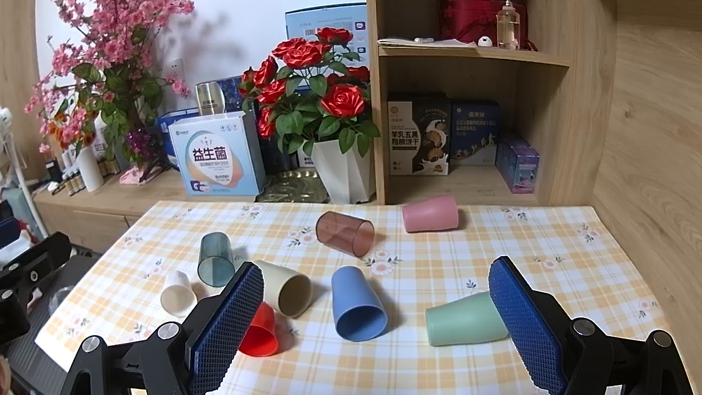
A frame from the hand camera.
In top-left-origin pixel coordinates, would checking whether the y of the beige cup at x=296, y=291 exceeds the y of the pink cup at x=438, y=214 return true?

yes

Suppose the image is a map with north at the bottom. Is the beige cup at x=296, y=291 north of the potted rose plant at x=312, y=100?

yes

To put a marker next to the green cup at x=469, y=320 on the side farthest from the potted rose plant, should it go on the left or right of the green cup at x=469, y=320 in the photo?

right

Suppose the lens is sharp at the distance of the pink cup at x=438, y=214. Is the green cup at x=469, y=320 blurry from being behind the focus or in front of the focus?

in front of the focus

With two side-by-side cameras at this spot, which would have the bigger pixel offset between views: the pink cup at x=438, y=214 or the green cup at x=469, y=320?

the green cup

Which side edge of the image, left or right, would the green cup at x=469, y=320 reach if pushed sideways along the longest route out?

left

